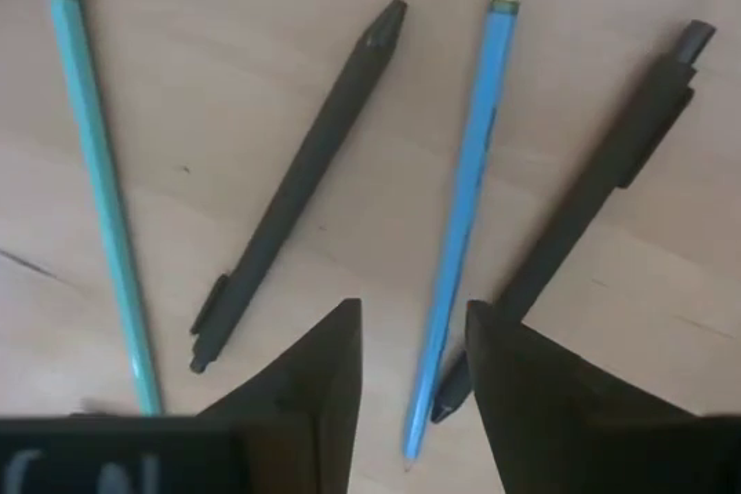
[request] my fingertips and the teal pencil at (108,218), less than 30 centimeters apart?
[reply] Yes.
